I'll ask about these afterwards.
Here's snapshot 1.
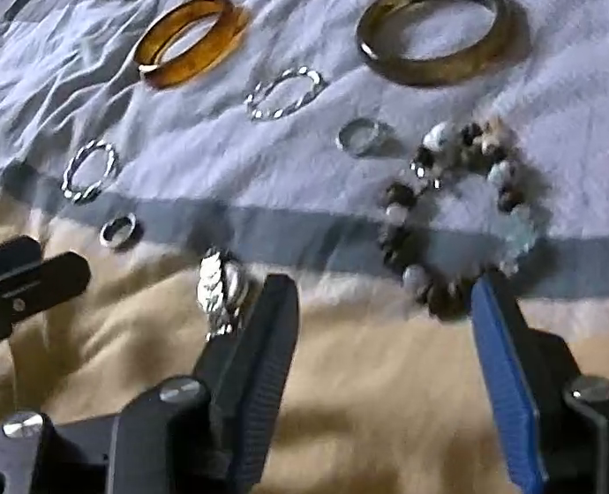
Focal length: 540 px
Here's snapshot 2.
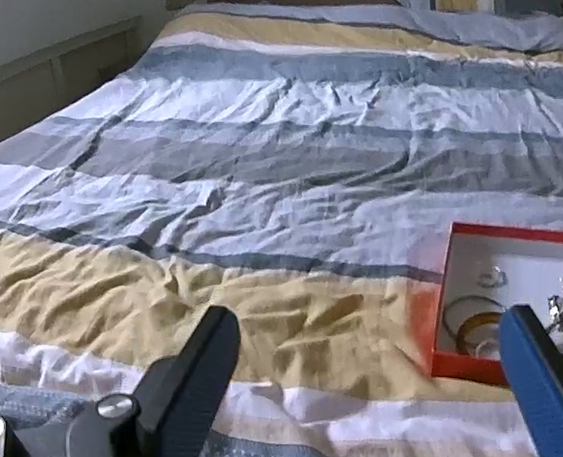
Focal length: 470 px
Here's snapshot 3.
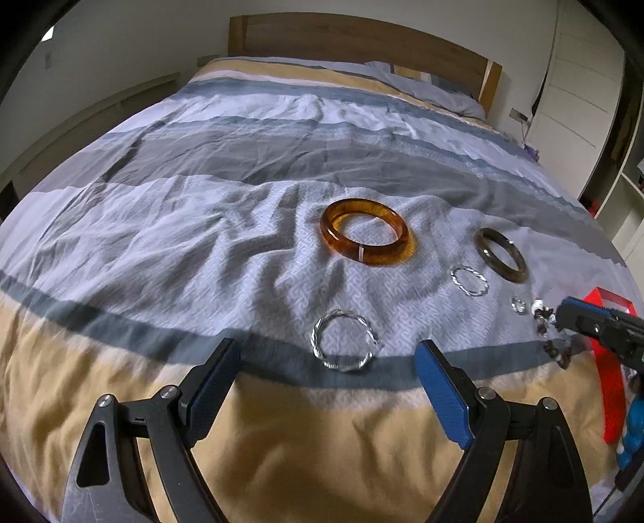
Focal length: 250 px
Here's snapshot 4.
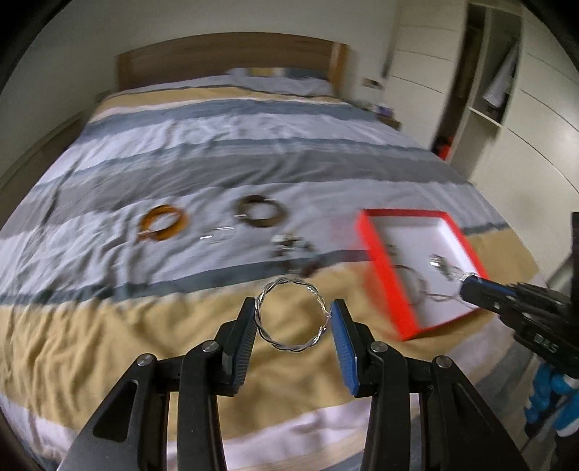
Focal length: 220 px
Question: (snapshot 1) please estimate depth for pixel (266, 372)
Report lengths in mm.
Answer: 96

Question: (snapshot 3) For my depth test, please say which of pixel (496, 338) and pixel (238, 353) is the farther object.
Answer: pixel (496, 338)

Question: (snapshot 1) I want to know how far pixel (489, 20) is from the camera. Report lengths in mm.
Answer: 228

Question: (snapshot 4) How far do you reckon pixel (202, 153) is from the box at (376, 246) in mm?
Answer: 452

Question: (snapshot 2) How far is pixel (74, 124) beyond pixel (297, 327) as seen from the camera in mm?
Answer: 589

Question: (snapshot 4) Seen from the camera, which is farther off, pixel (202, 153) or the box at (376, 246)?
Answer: pixel (202, 153)

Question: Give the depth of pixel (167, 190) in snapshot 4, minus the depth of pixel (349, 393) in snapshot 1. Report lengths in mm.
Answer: 199

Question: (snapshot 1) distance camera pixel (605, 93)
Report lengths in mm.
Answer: 182

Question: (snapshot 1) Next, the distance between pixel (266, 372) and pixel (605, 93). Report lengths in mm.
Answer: 172

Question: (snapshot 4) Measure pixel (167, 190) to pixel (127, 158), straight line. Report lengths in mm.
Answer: 276

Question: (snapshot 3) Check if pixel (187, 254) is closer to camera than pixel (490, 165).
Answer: Yes

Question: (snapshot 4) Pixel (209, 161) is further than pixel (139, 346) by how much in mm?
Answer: 280

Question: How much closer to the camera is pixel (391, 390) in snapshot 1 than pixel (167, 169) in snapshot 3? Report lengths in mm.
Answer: 86

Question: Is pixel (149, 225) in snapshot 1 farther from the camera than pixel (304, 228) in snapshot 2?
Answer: No

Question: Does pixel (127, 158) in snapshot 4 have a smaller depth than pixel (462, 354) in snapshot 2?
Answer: No

